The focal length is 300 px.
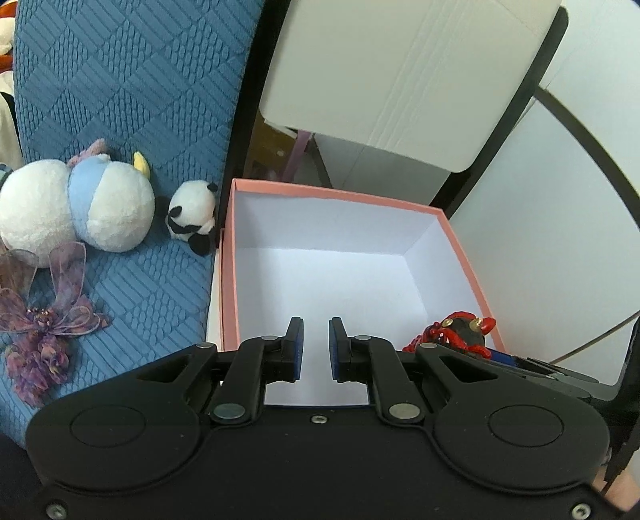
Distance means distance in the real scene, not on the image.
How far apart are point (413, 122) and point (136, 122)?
335 mm

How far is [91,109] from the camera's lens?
26.6 cm

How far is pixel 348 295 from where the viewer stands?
1.357 feet

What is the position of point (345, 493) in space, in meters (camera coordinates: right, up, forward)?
(0.004, -0.040, 0.037)

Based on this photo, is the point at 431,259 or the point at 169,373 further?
the point at 431,259

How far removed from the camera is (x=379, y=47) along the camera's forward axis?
239 millimetres

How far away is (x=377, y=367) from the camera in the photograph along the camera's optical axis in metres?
0.08

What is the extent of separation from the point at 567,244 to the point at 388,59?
34.1 cm

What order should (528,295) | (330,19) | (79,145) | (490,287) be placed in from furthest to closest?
(490,287) > (528,295) > (79,145) > (330,19)

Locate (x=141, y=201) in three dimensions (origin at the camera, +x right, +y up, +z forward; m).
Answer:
(-0.204, 0.054, 0.293)

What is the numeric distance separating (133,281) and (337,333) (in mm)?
318

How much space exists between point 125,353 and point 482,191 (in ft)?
1.85

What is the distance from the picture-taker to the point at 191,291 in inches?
13.57

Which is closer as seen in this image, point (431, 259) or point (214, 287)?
point (214, 287)

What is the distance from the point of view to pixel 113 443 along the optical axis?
0.129 ft

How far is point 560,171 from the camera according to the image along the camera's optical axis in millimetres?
322

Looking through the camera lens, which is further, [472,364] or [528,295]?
[528,295]

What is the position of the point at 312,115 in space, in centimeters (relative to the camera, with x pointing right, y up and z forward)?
(-0.9, 13.9, 29.1)

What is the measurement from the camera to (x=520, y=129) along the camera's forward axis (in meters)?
0.37

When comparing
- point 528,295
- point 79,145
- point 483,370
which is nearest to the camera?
point 483,370

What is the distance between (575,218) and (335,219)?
0.35 m

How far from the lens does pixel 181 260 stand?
36.1 centimetres

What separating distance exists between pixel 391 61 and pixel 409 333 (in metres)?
0.35
